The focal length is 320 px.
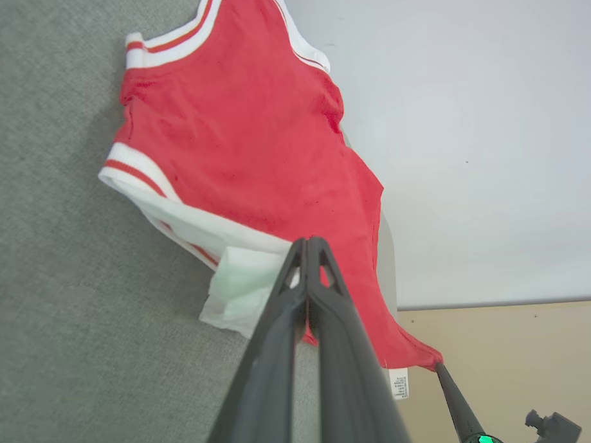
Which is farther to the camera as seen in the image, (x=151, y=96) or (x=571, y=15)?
(x=571, y=15)

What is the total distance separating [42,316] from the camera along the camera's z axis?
14.2 centimetres

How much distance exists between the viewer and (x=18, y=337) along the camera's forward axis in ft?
0.44

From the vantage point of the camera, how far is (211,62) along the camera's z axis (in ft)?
0.77

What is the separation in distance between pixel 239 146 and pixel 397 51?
1.541 ft

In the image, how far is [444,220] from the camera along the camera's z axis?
0.90 meters

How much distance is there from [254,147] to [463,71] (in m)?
0.53

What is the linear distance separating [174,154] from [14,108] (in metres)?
0.08

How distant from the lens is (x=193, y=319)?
21.2 cm

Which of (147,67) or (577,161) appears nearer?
(147,67)

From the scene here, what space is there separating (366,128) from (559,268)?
33.37 inches

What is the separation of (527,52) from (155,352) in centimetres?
72.9

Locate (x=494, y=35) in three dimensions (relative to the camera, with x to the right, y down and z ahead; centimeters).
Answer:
(34.6, -32.5, 53.7)

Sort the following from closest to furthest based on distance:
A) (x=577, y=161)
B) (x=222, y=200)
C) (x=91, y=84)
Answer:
(x=91, y=84) < (x=222, y=200) < (x=577, y=161)

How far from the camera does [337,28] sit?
55.8cm

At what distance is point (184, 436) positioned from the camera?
0.20 m

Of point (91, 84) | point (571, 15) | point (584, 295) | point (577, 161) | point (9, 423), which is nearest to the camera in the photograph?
point (9, 423)

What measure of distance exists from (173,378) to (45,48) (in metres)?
0.20

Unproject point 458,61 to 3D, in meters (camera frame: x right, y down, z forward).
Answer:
(0.303, -0.298, 0.577)

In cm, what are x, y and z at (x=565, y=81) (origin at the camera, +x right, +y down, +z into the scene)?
(51.2, -26.8, 57.0)

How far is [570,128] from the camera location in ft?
2.03

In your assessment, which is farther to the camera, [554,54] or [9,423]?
[554,54]

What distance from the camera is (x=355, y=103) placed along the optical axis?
660 mm
